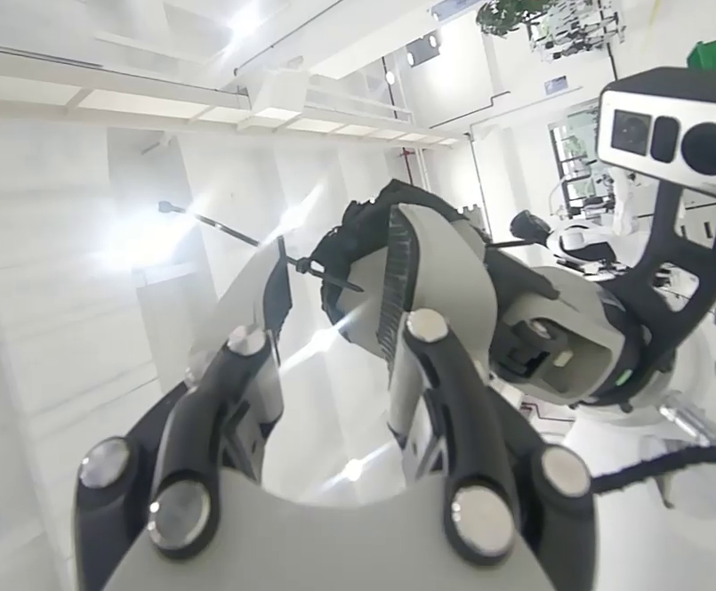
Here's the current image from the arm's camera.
Along the viewing direction, how far away is the surface at (493, 140) (meters)? 6.79 m.
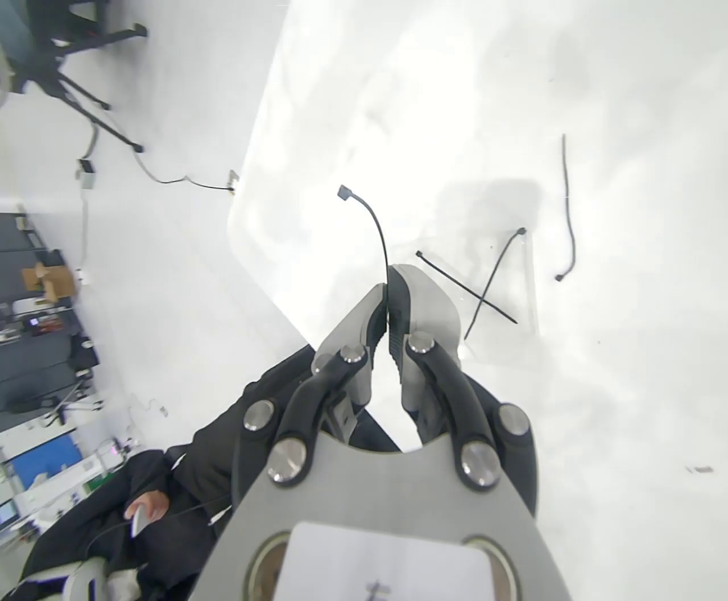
Along the viewing direction, how far away is the white table seen at (455, 85) (meters)? 0.18 m.
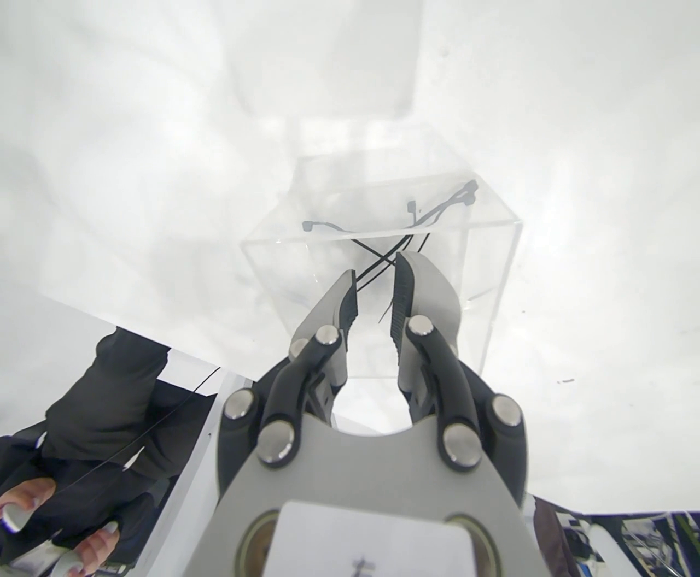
Along the viewing direction, how far away is the surface at (329, 311) (meters)? 0.10 m.
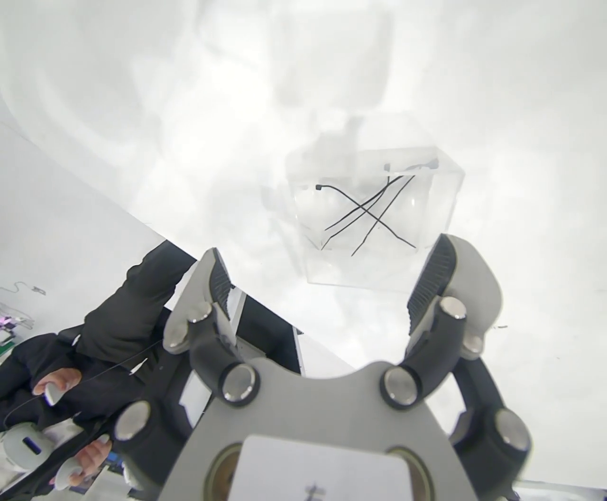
Along the viewing direction, how far away is the surface at (91, 207) (meters)? 1.20 m.
